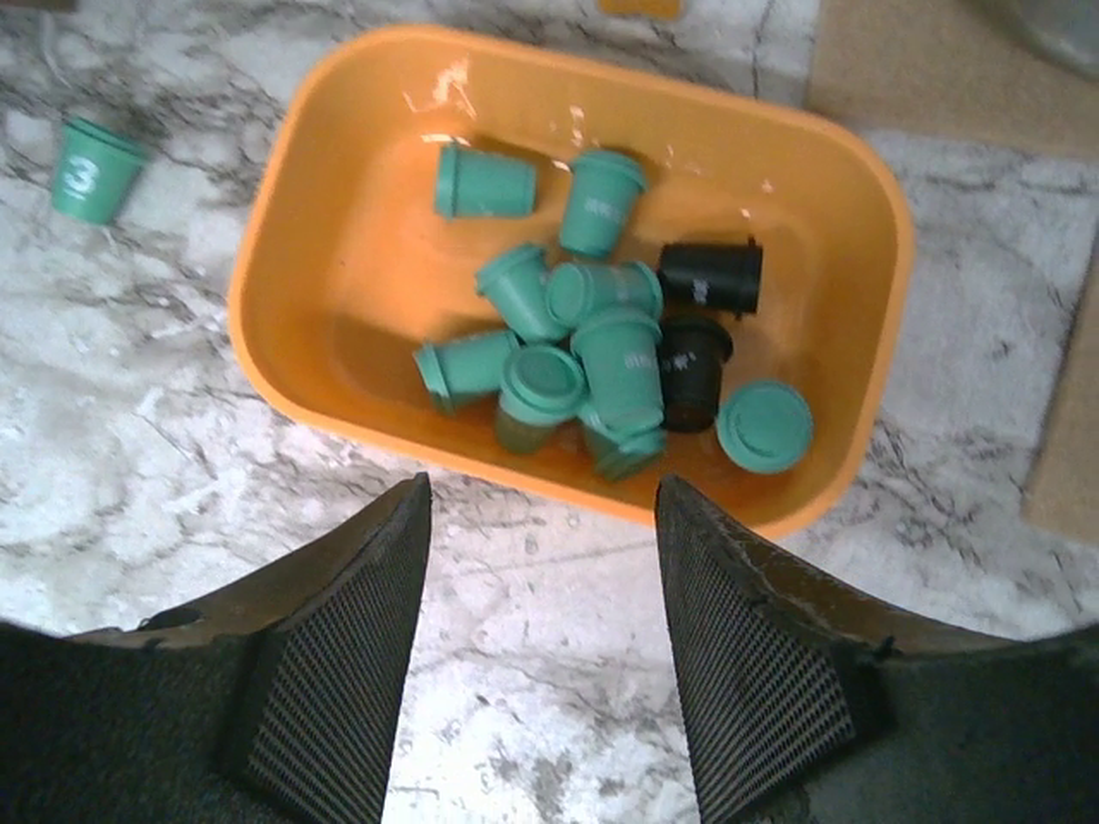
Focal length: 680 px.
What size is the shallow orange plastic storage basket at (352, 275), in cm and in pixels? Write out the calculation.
True size ≈ 24.4 cm
Edges: (258, 197), (888, 360)
Size in pixels = √((888 − 258)² + (360 − 197)²) = 651 px
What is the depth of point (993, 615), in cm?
29.3
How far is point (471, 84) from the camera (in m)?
0.283
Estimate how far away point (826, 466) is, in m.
0.247
